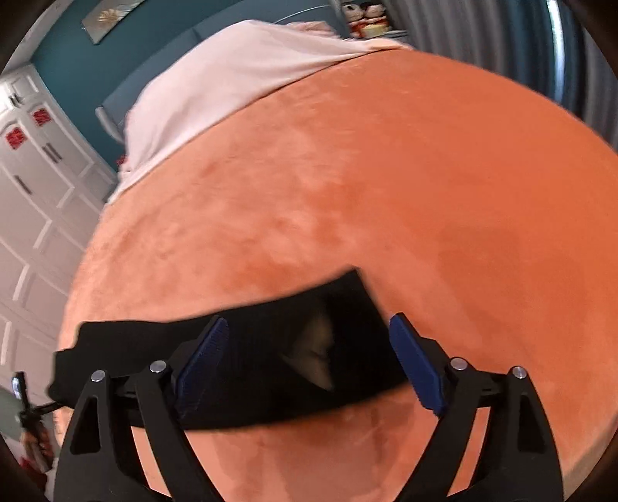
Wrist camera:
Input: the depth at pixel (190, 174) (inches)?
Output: 23.5in
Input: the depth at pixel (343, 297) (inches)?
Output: 8.7in
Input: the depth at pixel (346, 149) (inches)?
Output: 14.4in
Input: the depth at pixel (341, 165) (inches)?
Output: 13.6in
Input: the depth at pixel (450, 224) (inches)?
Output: 8.7in
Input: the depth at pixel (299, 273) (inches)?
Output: 10.3in
